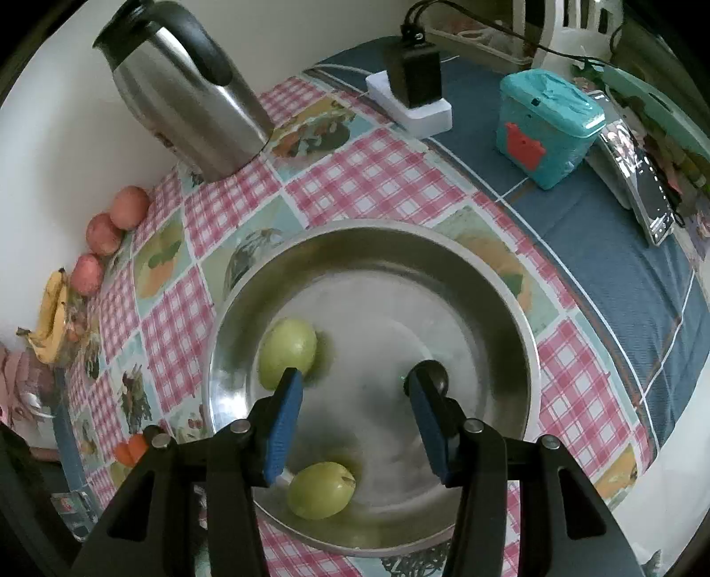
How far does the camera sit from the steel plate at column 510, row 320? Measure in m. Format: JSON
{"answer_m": 0.143}
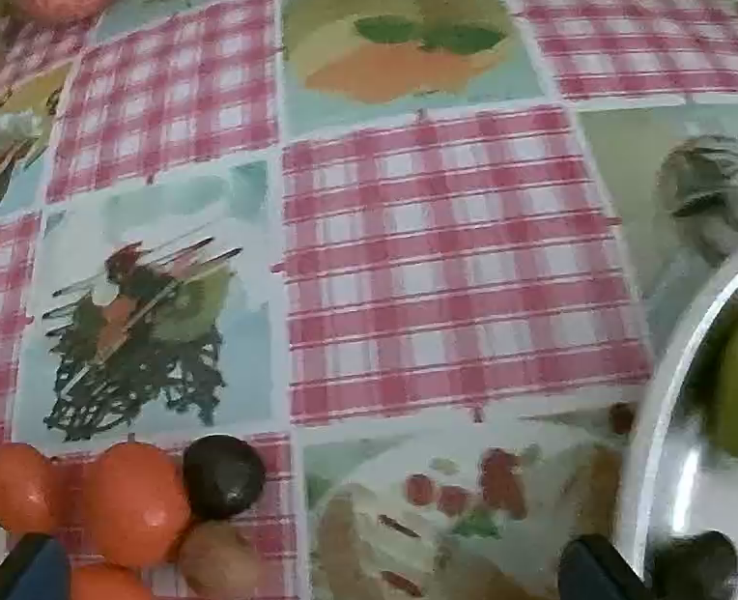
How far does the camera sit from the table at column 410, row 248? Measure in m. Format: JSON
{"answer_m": 0.217}
